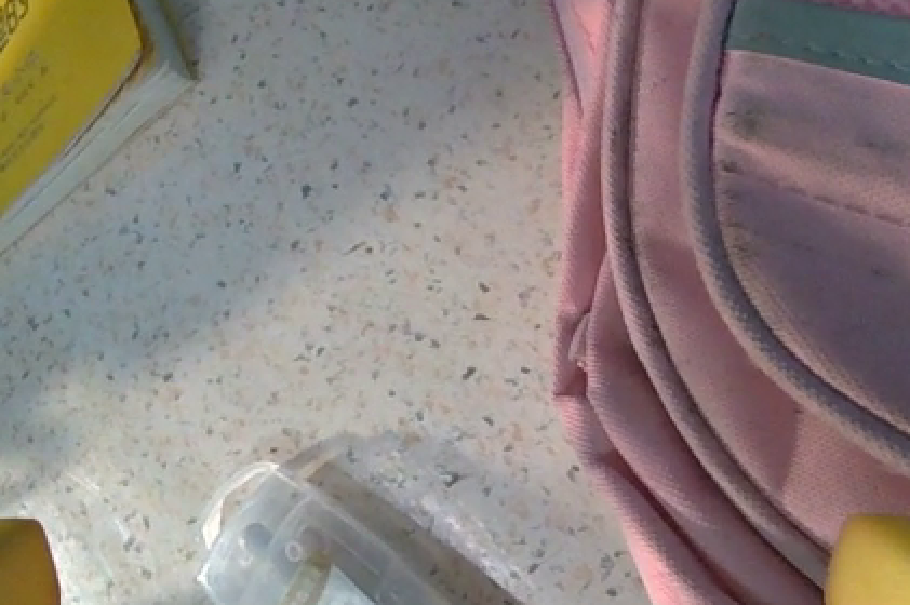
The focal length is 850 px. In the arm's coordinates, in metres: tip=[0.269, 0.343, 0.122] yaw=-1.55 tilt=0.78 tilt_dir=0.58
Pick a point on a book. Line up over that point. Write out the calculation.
Book: pixel (18, 44)
Spot straight below the gripper: (606, 500)
Gap right in the image ~ -0.212 m
Gap up in the image ~ 0.140 m
Image right, in the arm's axes = (cos(yaw), sin(yaw)) = (cos(-1.55), sin(-1.55)) = (0.021, -1.000)
Image up, in the arm's axes = (-sin(yaw), cos(yaw)) = (1.000, 0.021)
Move = gap right * image right + gap up * image up = -0.212 * (0.021, -1.000) + 0.140 * (1.000, 0.021) = (0.136, 0.215) m
Goal = tip + move = (0.269, 0.343) + (0.136, 0.215) = (0.405, 0.558) m
Distance to move = sqrt(0.136**2 + 0.215**2) = 0.254 m
Lined up before moving (within 0.02 m)? 0.254 >= 0.02, so no
